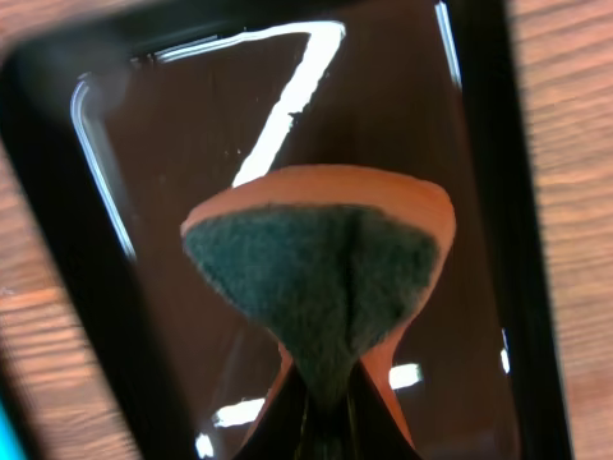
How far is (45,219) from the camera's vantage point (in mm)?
197

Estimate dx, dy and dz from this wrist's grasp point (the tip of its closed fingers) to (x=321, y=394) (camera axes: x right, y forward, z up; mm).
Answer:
(-1, -15, 3)

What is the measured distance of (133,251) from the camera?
0.201 m

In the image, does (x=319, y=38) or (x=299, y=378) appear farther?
(x=319, y=38)

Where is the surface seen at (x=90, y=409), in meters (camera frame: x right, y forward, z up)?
(-0.116, 0.226, -0.096)

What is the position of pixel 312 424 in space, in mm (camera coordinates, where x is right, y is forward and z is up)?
(1, 77, -36)

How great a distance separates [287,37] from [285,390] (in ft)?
0.491

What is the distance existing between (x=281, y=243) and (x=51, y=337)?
19.2cm

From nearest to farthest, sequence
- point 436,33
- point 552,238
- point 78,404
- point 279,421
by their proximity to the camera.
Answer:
1. point 279,421
2. point 436,33
3. point 552,238
4. point 78,404

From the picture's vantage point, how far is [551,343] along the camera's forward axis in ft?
0.671

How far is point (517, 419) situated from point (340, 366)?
0.187 m

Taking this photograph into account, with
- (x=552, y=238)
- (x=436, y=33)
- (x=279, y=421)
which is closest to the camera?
(x=279, y=421)

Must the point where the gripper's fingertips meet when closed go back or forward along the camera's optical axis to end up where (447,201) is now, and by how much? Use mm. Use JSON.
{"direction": "forward", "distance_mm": 94}

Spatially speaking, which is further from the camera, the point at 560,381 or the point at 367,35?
the point at 560,381

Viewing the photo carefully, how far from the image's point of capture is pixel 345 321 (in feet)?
0.266

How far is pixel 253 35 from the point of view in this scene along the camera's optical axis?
176 millimetres

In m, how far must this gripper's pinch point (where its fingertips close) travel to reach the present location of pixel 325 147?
0.116

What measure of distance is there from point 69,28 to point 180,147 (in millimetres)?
68

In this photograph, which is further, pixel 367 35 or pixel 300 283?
pixel 367 35

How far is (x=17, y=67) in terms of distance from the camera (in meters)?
0.186

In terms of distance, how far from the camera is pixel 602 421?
216 millimetres

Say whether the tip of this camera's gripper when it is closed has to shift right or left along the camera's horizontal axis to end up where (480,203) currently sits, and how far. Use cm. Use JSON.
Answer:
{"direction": "right", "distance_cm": 7.7}

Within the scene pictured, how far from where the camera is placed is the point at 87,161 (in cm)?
19.1

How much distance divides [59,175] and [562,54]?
23.1cm

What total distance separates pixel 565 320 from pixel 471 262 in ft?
0.197

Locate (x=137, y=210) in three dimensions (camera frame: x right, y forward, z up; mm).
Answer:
(-78, 196, 9)

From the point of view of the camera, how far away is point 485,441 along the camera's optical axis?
0.219 metres
